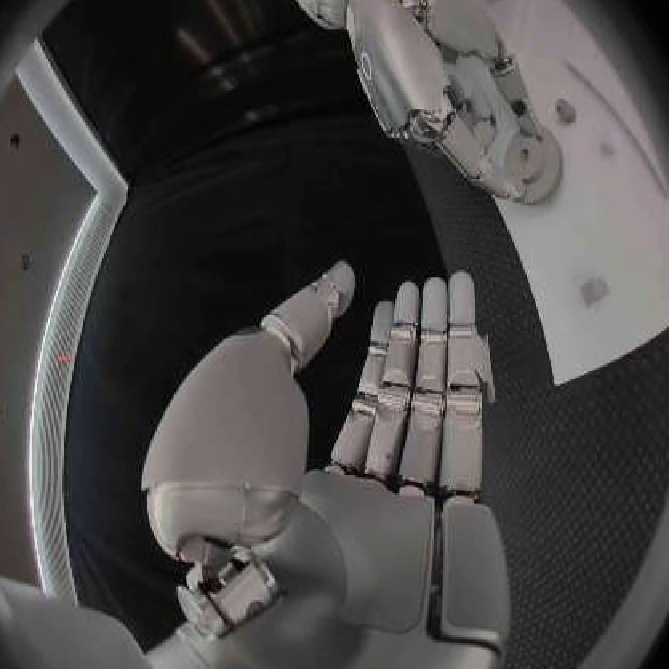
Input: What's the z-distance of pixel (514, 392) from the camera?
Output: ~20.4 cm.
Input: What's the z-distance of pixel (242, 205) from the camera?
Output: ~84.2 cm.
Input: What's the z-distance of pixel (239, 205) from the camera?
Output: ~84.5 cm.
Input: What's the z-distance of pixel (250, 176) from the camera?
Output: ~92.1 cm.
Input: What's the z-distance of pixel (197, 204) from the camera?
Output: ~91.4 cm.
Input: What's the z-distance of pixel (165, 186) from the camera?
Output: ~103.4 cm.
